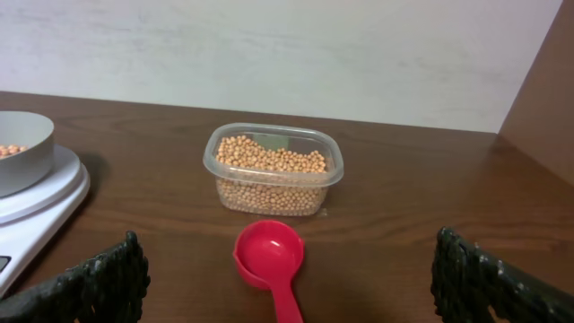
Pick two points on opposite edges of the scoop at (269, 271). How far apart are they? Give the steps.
True size ≈ 5.1 cm
Endpoints: (239, 271), (296, 271)
Size in pixels = 296 - 239 = 57 px
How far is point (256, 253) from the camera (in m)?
0.286
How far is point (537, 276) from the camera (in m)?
0.311
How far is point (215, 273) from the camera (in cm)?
27.6
